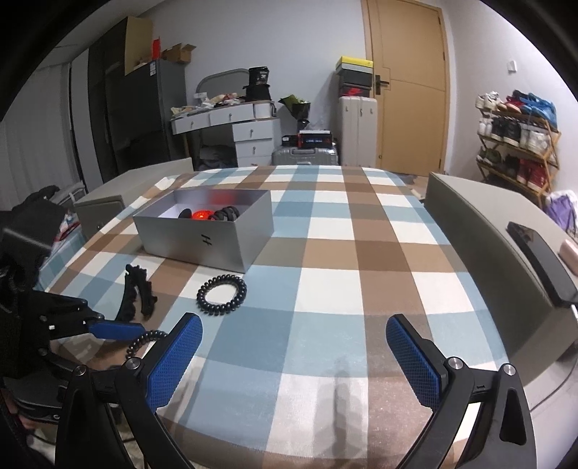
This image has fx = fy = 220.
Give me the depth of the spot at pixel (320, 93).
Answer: Maybe 171.5 cm.
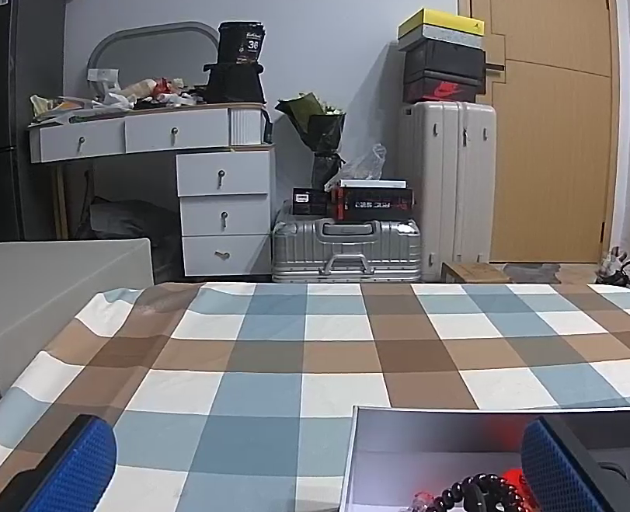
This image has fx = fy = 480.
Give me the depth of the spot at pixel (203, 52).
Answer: Maybe 191.7 cm.
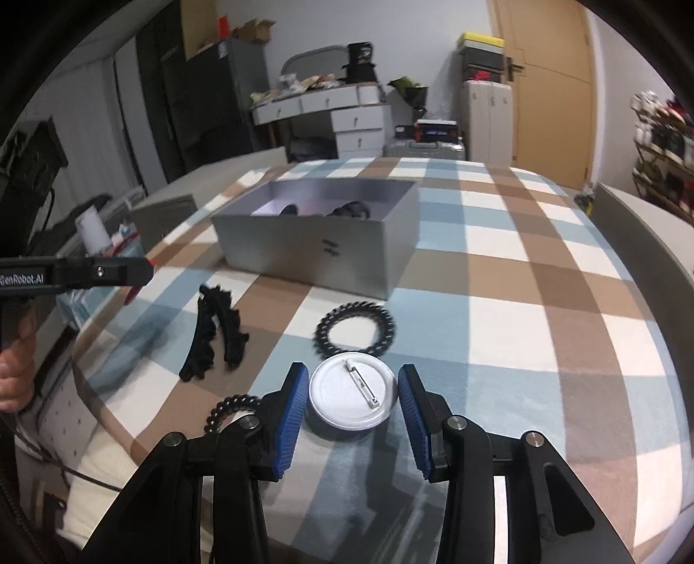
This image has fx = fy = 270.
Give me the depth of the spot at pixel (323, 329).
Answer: Maybe 17.6 cm.
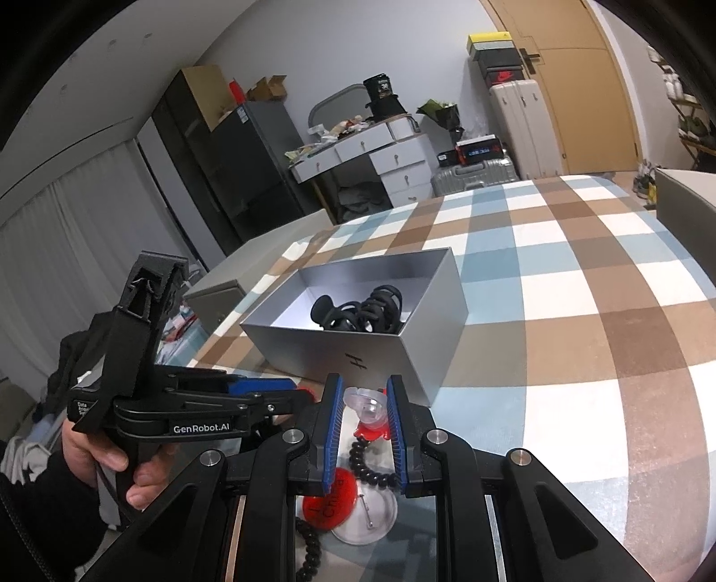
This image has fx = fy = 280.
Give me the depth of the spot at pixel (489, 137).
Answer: Maybe 109.2 cm.
